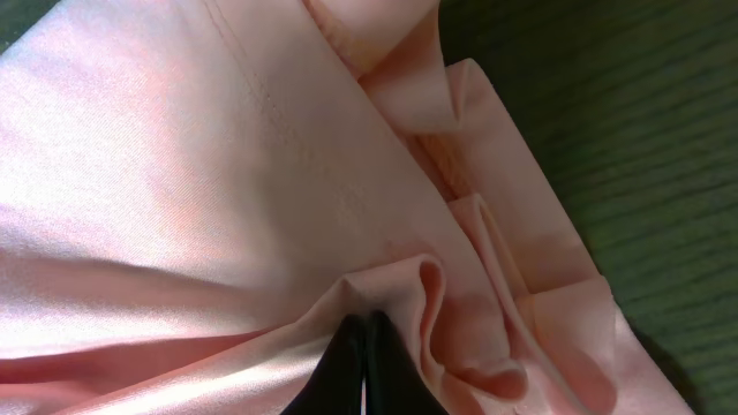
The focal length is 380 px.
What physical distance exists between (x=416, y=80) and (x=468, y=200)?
30 millimetres

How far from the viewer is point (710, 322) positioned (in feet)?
0.284

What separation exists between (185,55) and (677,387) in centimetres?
14.5

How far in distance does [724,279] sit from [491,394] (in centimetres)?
5.9

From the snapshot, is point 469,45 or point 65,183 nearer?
point 469,45

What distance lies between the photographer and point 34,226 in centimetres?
10.5

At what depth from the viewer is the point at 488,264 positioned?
3.51 inches

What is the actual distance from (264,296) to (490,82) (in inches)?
3.02

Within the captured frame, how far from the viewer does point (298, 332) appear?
0.100 meters

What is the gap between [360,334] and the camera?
0.268 feet

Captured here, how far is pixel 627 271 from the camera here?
87 mm

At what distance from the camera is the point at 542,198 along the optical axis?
86 mm

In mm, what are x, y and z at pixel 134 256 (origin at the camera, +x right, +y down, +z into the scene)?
(-64, 14, 103)

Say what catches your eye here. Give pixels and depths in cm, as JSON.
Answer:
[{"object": "pink fabric", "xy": [231, 173], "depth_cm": 9.4}]

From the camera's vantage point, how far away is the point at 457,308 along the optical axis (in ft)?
0.304

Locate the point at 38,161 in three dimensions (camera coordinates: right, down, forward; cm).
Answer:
(-8.8, -1.2, 10.0)
